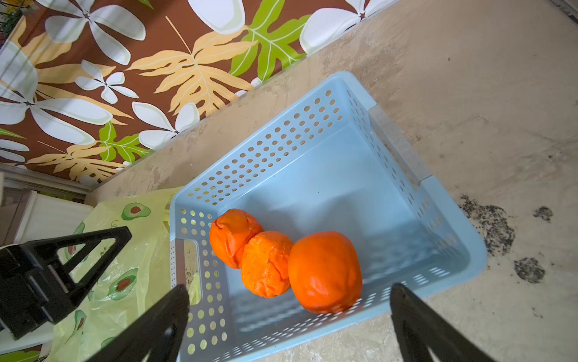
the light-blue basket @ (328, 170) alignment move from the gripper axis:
55 millimeters to the right / 28 millimeters down.
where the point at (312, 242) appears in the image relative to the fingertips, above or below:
Above.
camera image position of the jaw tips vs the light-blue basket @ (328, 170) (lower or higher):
Lower.
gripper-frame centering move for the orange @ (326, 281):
33 millimeters to the right / 67 millimeters down.
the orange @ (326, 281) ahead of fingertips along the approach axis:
61 millimeters.
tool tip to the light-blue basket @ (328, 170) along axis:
201 millimeters.
